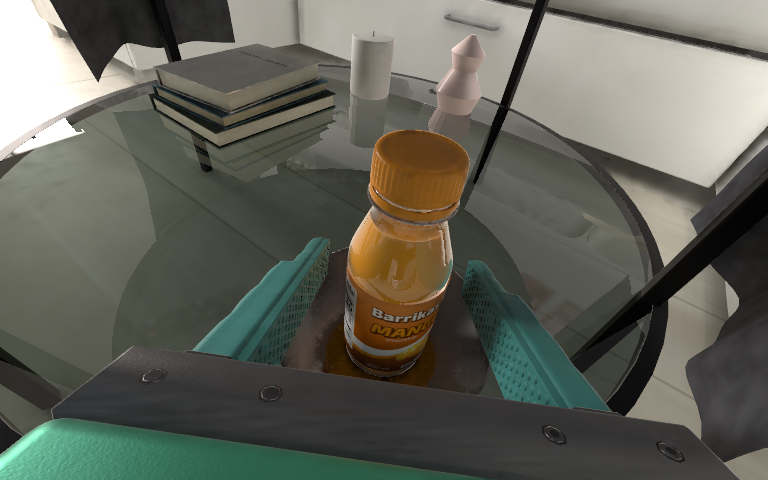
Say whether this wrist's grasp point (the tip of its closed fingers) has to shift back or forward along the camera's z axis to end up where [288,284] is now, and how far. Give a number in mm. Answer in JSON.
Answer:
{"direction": "back", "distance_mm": 71}

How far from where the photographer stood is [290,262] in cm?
15.9

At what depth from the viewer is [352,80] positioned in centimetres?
57.0

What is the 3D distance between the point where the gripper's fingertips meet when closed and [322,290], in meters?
0.067

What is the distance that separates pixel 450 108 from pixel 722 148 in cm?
61.5

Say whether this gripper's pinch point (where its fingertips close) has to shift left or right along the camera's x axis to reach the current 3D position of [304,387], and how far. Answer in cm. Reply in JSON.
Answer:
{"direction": "left", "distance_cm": 2.5}

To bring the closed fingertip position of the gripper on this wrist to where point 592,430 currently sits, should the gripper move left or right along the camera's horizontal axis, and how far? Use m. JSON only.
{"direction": "right", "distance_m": 0.036}

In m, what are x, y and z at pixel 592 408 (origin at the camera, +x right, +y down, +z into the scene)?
(0.058, 0.047, 0.092)

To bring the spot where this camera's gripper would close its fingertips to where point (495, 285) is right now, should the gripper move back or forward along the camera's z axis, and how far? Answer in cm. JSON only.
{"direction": "back", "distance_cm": 4.0}

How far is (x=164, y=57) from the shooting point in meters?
0.919

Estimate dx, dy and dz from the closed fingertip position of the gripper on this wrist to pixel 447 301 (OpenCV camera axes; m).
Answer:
(0.040, 0.029, 0.040)

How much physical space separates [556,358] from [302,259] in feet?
0.382

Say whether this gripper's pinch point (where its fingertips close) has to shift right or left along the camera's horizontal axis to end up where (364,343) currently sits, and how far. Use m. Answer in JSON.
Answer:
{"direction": "left", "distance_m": 0.019}

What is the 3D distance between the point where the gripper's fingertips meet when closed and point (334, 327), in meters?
0.073

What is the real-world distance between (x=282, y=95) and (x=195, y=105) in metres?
0.109

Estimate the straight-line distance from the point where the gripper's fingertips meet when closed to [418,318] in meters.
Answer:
0.044

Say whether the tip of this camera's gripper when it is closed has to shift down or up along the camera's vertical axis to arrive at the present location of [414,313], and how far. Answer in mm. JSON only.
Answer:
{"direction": "down", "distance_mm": 20}

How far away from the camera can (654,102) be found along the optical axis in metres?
0.722

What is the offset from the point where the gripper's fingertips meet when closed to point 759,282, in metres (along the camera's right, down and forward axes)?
(0.266, 0.014, 0.033)

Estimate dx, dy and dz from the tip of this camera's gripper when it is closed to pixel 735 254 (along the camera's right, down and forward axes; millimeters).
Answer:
(268, -6, 51)
